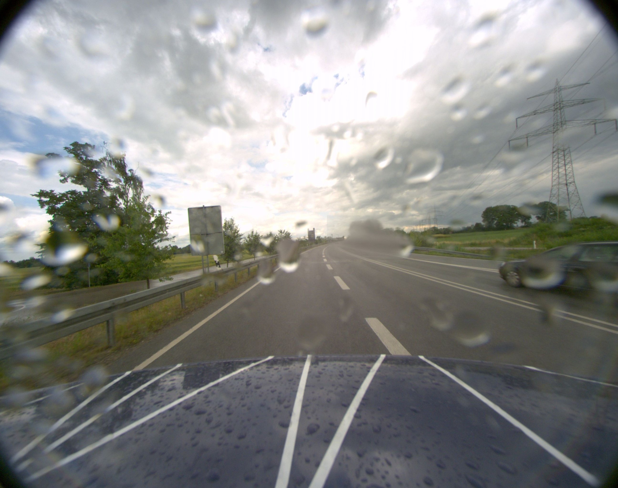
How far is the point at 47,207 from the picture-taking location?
25.2m

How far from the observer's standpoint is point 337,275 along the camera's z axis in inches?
452

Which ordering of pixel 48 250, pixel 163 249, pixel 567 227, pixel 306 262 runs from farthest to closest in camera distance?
pixel 567 227 → pixel 48 250 → pixel 306 262 → pixel 163 249

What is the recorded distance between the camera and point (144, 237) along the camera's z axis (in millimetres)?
11789

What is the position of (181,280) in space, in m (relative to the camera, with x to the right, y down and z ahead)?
(-13.29, 3.51, 22.47)

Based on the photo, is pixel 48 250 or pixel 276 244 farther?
pixel 276 244

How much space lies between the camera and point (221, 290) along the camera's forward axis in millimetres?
8518

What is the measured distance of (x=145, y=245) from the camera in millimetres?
11088

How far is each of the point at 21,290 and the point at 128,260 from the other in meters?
36.7

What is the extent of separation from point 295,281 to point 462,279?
24.0ft

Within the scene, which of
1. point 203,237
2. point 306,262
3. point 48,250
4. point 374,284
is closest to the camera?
point 374,284

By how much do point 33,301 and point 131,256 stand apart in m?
15.5

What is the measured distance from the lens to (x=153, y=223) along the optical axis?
11.8 meters

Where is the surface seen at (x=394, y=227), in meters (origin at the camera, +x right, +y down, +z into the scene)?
(20.88, -4.63, 53.57)

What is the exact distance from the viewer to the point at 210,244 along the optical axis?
33.7 ft

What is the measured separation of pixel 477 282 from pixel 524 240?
4466 centimetres

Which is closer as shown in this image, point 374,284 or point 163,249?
point 374,284

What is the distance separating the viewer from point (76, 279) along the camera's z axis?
2356 centimetres

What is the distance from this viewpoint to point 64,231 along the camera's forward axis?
84.6 ft

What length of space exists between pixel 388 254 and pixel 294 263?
1443 centimetres

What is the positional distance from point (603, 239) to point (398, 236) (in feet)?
99.7

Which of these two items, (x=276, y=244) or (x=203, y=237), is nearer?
(x=203, y=237)

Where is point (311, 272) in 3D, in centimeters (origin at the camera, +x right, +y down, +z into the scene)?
(6, 155, 1297)
